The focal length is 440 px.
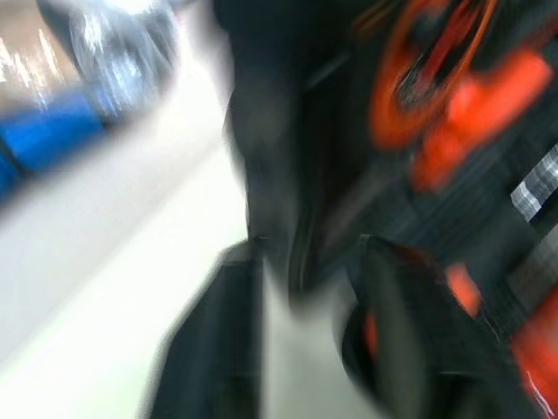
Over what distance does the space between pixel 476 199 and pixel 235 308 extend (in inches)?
4.43

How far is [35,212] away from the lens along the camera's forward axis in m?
0.265

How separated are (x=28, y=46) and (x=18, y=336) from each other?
0.176 m

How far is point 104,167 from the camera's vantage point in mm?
279

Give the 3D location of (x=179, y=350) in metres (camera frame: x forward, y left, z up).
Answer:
(0.065, 0.015, -0.021)

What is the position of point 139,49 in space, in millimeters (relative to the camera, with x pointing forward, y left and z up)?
(301, 94, 108)

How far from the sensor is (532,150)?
15.5 centimetres

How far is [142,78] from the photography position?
0.998ft

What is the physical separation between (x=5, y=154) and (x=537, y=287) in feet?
0.988

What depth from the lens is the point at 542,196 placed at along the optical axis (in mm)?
149

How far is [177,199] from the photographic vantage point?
0.755ft

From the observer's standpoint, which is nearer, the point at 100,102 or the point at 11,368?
the point at 11,368

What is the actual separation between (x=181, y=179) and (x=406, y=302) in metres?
0.188

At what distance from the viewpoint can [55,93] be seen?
0.286 meters

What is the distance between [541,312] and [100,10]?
294mm

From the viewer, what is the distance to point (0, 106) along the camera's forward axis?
0.278 meters

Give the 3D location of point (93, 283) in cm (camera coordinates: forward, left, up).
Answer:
(20.9, 8.9, -3.5)

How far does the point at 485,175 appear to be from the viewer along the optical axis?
0.506 ft

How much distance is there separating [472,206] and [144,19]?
0.261m

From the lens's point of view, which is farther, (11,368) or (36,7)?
(36,7)
